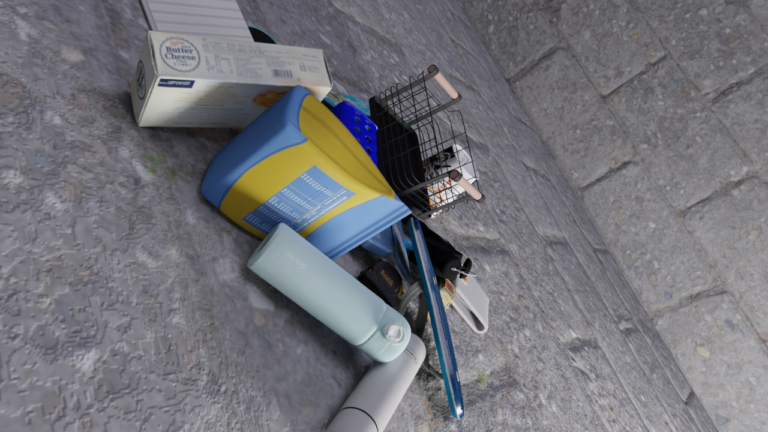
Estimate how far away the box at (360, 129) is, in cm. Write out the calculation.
Opposite edges: (324, 98), (377, 162)
Real size ≈ 16.3 cm
Size in the image = sqrt((377 - 324)^2 + (162 - 98)^2) = 83 px
Focal length ≈ 550 px
Depth = focal length * real size / size in the image = 550 * 16.3 / 83 = 108.0 cm
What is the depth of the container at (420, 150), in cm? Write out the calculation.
Opposite edges: (412, 77), (443, 212)
Real size ≈ 25.0 cm
Size in the image = sqrt((443 - 412)^2 + (212 - 77)^2) = 139 px
Depth = focal length * real size / size in the image = 550 * 25.0 / 139 = 98.9 cm
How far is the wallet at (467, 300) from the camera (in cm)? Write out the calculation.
Opposite edges: (475, 275), (473, 331)
Real size ≈ 10.5 cm
Size in the image = sqrt((475 - 473)^2 + (331 - 275)^2) = 56 px
Depth = focal length * real size / size in the image = 550 * 10.5 / 56 = 103.1 cm
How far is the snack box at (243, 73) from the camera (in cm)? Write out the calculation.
Opposite edges: (132, 79), (332, 83)
Real size ≈ 23.4 cm
Size in the image = sqrt((332 - 132)^2 + (83 - 79)^2) = 200 px
Depth = focal length * real size / size in the image = 550 * 23.4 / 200 = 64.3 cm
